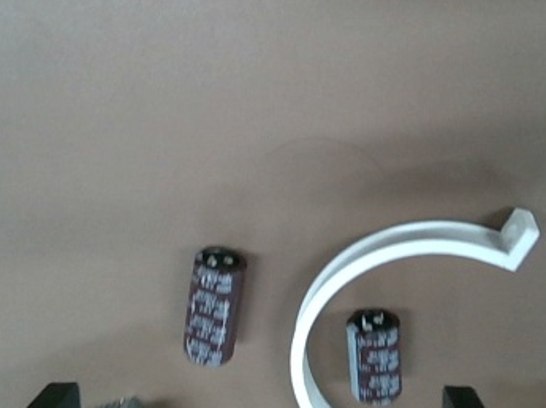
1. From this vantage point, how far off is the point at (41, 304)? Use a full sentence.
Looking through the camera, the point at (41, 304) is about 15.0 inches away.
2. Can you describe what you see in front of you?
I see a plain brownish surface with two dark, cylindrical parts covered in pale printing, one of them inside the curve of a white, hook-shaped piece. Two black tips, probably my gripper's, show at the bottom edge, and something small and partly cut off lies beside the left one.
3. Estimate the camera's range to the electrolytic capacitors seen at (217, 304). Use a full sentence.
In this image, the depth of the electrolytic capacitors seen at (217, 304) is roughly 13.2 inches.
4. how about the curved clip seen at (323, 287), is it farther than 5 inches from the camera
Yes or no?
yes
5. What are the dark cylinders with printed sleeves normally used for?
They look like electrolytic capacitors, which are used to store electrical charge in circuits.
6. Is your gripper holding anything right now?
No, there doesn't appear to be anything held between the black gripper tips.
